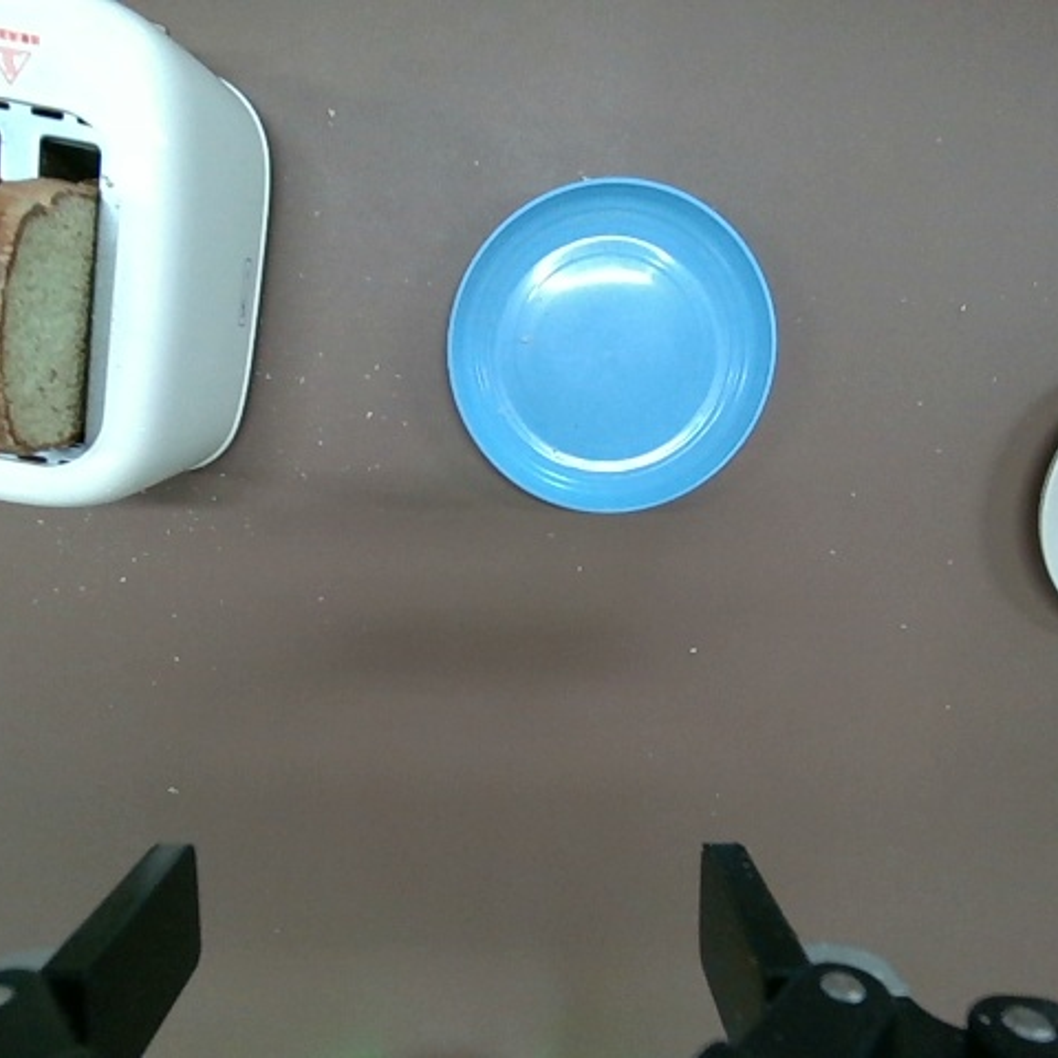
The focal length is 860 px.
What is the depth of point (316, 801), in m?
0.61
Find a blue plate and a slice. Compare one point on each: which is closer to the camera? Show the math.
Blue plate: at (613, 325), depth ≈ 52.7 cm
Slice: at (25, 252), depth ≈ 30.9 cm
Depths: 30.9 < 52.7
Closer to the camera: slice
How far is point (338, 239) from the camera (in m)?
0.52
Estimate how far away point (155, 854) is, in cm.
14.5
